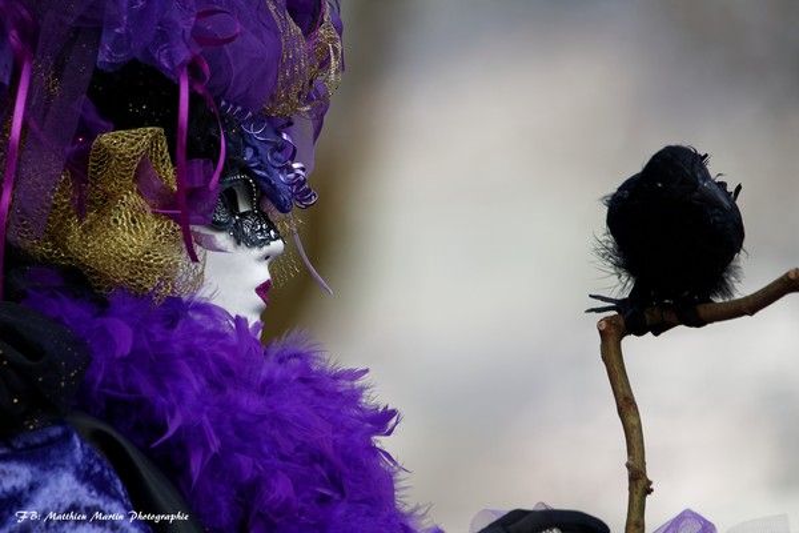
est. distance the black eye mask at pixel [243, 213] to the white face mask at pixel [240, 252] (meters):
0.04
